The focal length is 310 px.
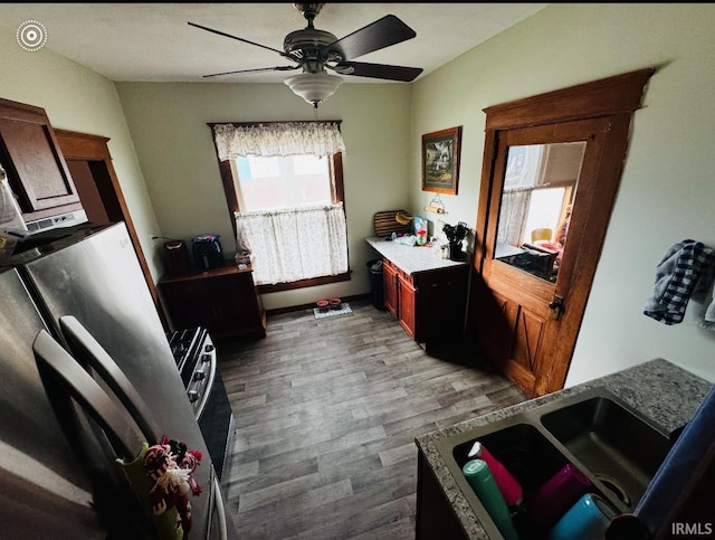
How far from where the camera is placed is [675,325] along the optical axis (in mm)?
1412

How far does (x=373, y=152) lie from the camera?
137 inches

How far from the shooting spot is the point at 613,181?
1590mm

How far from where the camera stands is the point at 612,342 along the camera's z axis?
1.70 m

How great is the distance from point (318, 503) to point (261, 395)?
1.00m

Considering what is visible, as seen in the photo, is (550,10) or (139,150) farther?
(139,150)

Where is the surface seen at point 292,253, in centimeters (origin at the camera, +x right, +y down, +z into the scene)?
(-74, -19, 357)

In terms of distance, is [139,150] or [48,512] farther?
[139,150]

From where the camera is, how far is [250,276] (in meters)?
3.12

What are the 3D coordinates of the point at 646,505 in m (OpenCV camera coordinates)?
(0.60, 0.49, 0.65)

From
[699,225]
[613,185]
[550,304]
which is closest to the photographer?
[699,225]

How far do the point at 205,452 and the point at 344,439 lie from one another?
106 cm

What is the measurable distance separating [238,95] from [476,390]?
3.34m

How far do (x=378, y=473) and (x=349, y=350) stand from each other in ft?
4.07

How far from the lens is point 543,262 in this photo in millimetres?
2111

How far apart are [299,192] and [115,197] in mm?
1633

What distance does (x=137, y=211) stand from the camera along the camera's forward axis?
273cm

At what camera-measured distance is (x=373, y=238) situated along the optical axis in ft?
12.3

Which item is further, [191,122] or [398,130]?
[398,130]

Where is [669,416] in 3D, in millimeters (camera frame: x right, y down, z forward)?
(1182, 554, 1186)

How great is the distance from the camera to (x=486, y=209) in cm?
249

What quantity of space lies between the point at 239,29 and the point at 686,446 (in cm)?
256

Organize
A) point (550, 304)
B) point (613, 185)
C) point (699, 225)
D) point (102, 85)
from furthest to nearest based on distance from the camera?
point (102, 85) > point (550, 304) > point (613, 185) > point (699, 225)
